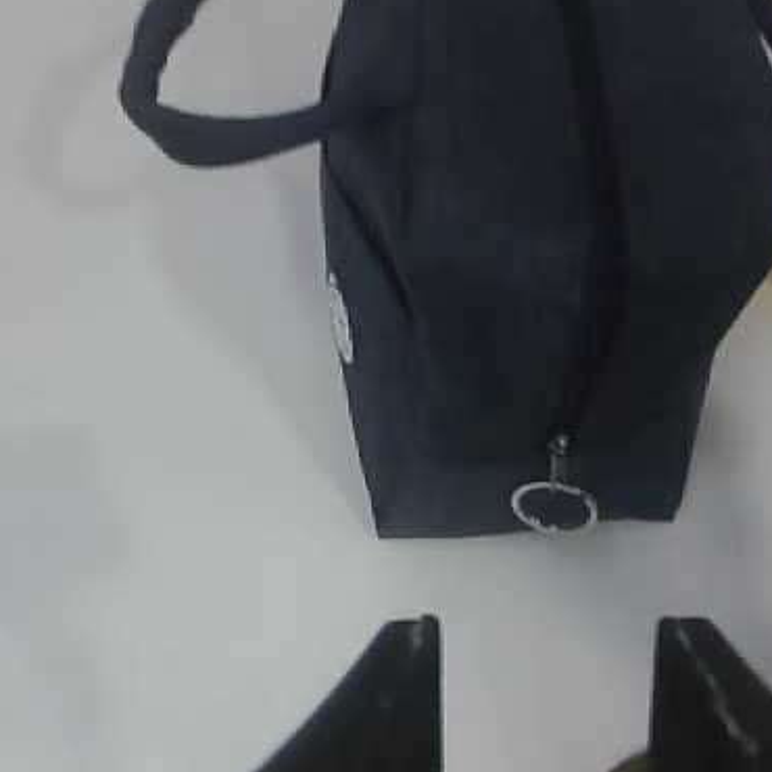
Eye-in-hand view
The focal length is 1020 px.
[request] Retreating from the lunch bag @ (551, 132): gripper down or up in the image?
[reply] down
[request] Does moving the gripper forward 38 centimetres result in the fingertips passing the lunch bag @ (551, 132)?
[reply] yes
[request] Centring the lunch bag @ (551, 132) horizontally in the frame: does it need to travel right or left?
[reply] left
